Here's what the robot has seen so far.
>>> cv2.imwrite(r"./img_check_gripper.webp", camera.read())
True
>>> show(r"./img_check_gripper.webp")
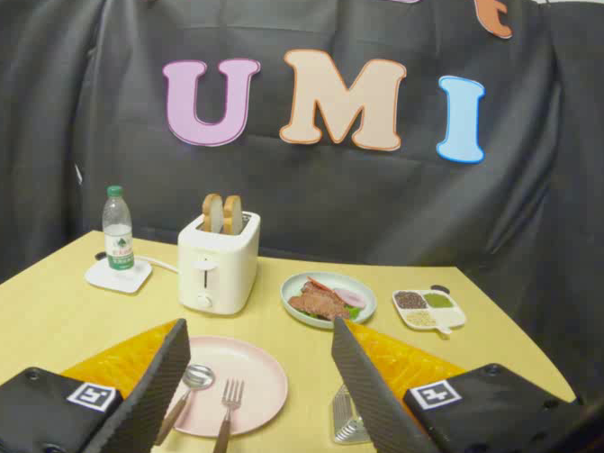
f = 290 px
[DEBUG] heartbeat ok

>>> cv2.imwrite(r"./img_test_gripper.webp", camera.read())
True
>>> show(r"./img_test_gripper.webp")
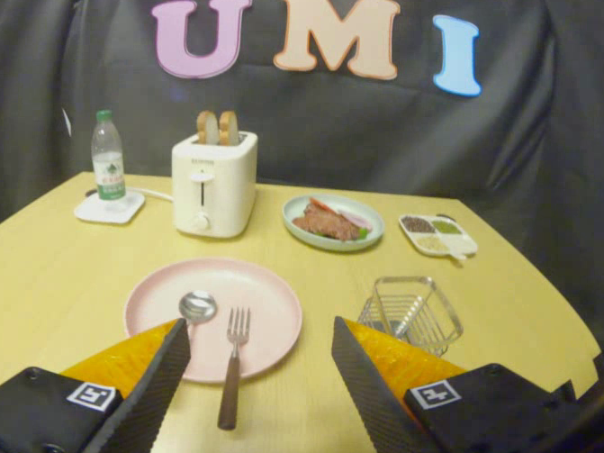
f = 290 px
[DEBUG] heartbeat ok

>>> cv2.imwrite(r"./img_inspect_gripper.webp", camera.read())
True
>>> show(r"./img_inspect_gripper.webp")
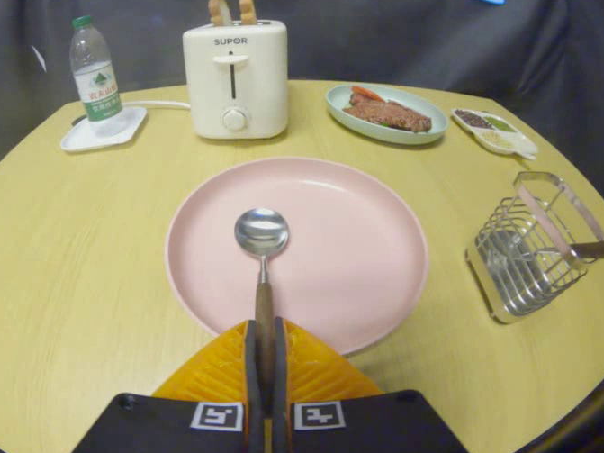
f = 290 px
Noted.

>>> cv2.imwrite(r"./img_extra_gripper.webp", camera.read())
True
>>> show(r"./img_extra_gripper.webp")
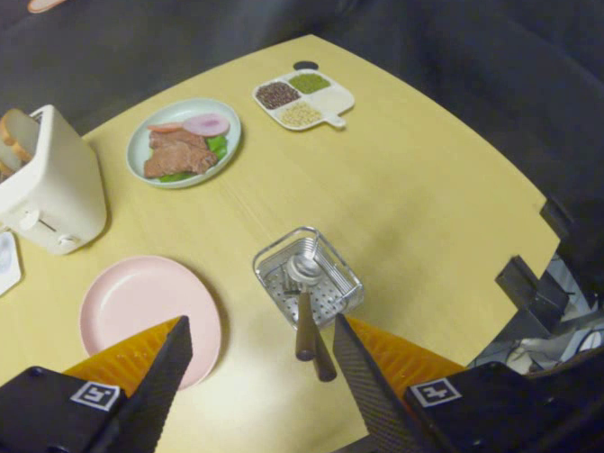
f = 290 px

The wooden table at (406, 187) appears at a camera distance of 43.0 centimeters.
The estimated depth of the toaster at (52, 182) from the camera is 25.8 centimeters.
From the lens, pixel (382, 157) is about 45.6 centimeters away.
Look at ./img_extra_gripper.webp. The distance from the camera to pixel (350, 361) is 11.8 centimeters.
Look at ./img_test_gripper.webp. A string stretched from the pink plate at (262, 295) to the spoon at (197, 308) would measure 8.7 centimeters.
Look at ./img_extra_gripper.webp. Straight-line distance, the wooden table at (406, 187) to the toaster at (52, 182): 49.3 centimeters.
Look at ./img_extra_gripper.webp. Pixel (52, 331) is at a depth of 30.4 centimeters.
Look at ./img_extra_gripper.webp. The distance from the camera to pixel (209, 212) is 40.9 centimeters.
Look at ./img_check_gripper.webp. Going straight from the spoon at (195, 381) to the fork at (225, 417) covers 7.8 centimeters.
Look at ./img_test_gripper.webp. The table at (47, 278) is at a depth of 31.1 centimeters.
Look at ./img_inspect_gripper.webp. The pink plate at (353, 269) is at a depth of 23.4 centimeters.
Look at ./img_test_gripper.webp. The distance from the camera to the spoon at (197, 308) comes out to 32.5 centimeters.
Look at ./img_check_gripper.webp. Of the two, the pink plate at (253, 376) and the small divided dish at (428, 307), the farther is the small divided dish.
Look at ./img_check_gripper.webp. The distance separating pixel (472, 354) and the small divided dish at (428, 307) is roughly 16.8 centimeters.
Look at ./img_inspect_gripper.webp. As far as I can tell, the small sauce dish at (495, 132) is 44.0 centimeters from the camera.
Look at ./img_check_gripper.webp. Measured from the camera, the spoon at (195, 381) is 33.5 centimeters away.
